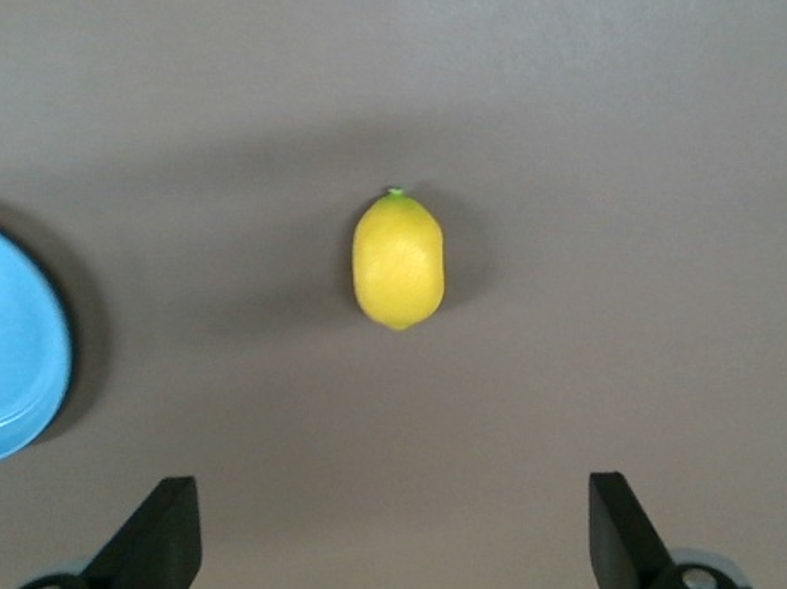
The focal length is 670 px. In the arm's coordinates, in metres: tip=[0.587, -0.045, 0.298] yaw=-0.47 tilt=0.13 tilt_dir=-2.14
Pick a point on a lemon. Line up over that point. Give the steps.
Lemon: at (398, 238)
Going straight down, the gripper lands at: (423, 238)
Error right in the picture ≈ -0.014 m
Error up in the picture ≈ 0.001 m
Picture right, in the arm's axes = (cos(yaw), sin(yaw)) = (cos(-0.47), sin(-0.47)) = (0.892, -0.453)
Picture up, in the arm's axes = (-sin(yaw), cos(yaw)) = (0.453, 0.892)
Move = error right · picture right + error up · picture up = -0.014 · (0.892, -0.453) + 0.001 · (0.453, 0.892) = (-0.012, 0.007) m
Goal = tip + move = (0.587, -0.045) + (-0.012, 0.007) = (0.575, -0.038) m
Length of the move = √((-0.012)² + 0.007²) = 0.014 m
Lined up to begin with (within 0.02 m)? 0.014 < 0.02, so yes
